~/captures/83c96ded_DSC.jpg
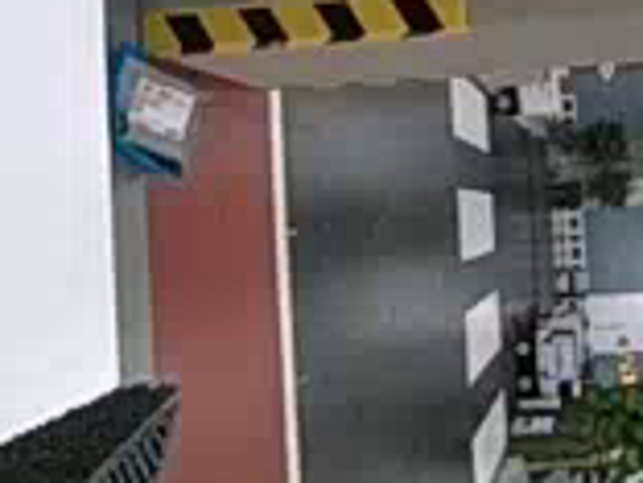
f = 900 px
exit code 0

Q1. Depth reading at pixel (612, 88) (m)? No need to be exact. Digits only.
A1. 9.4

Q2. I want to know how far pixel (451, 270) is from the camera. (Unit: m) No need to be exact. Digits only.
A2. 6.2

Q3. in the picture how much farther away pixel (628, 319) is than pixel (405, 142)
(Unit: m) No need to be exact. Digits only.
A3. 4.3

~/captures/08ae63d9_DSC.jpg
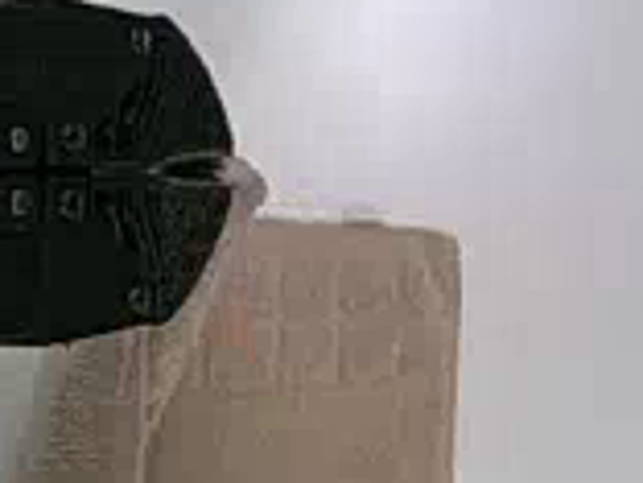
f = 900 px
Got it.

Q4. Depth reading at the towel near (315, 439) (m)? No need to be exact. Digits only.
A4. 0.4

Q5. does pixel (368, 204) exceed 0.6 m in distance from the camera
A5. No.

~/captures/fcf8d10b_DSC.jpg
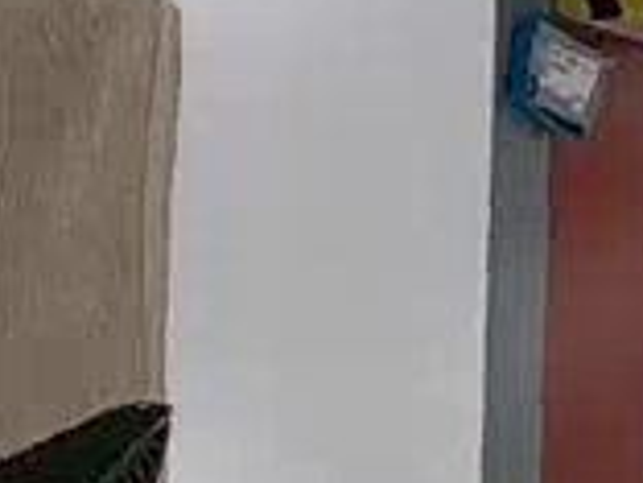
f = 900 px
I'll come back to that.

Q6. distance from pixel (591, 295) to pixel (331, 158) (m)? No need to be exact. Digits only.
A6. 2.2

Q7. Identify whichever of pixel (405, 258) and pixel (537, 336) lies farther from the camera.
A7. pixel (537, 336)

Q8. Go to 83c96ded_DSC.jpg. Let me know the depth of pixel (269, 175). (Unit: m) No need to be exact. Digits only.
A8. 3.1

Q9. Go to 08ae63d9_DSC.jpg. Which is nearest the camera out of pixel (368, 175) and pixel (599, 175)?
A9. pixel (368, 175)

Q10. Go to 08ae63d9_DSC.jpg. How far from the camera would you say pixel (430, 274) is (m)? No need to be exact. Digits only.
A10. 0.4

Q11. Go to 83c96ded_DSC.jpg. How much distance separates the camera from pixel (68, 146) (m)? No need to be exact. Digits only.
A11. 0.5

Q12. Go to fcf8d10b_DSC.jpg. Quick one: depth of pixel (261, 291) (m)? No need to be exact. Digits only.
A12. 0.4

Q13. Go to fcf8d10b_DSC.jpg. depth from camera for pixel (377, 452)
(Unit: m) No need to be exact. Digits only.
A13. 0.5

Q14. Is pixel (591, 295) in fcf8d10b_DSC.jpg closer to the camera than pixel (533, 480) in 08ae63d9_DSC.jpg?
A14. No.

